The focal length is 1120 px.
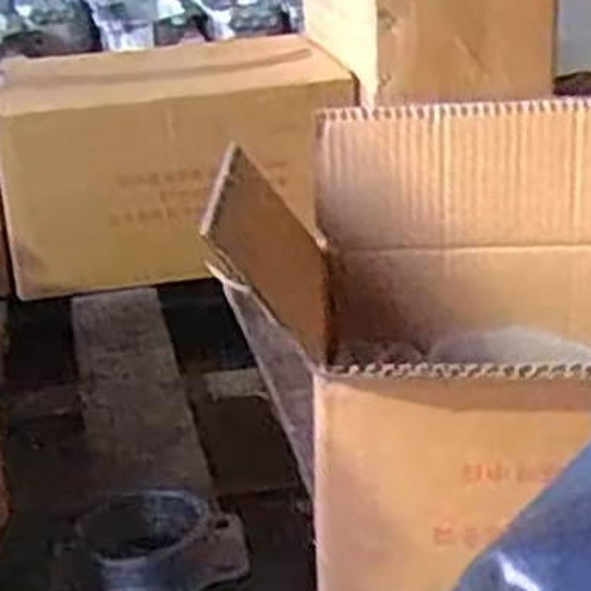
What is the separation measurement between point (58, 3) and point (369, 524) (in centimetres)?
169.5

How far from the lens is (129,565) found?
67.0 cm

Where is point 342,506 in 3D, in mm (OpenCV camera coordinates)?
(27, 122, 656)

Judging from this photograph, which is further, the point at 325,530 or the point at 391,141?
the point at 391,141

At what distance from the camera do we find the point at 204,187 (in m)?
1.168

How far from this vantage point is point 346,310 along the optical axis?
817mm

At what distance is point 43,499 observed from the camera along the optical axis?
0.780 m

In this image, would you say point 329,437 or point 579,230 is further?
point 579,230

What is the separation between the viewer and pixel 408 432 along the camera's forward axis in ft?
2.050

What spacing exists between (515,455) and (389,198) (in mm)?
231

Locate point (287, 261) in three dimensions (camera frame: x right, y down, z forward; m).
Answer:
(-0.006, -0.024, 0.793)

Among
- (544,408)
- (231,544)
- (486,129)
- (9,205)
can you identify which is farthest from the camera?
(9,205)

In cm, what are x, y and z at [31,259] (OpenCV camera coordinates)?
(-27.5, -3.8, 116.2)

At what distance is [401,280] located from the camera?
820mm

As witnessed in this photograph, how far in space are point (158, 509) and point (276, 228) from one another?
8.11 inches

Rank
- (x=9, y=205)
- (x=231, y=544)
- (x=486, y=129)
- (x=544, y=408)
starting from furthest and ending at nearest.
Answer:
(x=9, y=205), (x=486, y=129), (x=231, y=544), (x=544, y=408)

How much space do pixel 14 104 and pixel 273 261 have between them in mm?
451

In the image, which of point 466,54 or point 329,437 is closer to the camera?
point 329,437

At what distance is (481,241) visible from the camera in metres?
0.811

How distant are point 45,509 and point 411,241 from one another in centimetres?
31.8

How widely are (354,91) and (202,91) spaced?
0.534ft

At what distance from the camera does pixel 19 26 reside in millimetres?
1997

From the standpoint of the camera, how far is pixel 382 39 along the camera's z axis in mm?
1129
